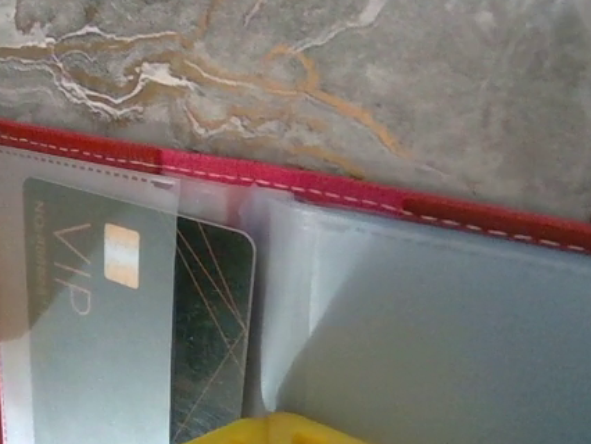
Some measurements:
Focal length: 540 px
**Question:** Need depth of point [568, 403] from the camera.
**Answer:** ~7.5 cm

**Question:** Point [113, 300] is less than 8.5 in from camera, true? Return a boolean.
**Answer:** True

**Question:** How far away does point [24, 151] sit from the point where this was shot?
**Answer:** ~10.9 cm

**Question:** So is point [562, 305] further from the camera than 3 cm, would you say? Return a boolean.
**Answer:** True

